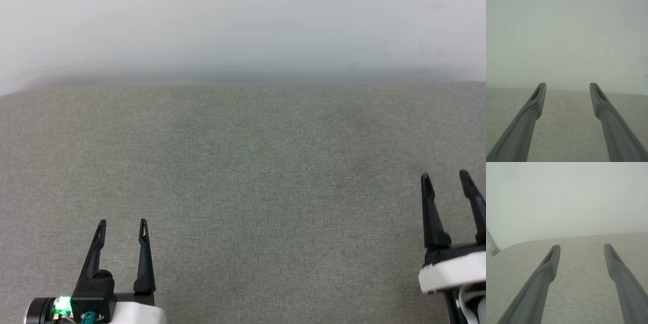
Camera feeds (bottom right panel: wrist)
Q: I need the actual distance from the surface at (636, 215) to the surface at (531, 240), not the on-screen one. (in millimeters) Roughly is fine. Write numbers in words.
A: Six hundred eighty-five millimetres.
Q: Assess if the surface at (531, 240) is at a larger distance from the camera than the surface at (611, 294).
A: Yes.
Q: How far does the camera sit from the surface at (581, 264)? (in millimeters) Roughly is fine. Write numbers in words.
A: Three hundred eleven millimetres.
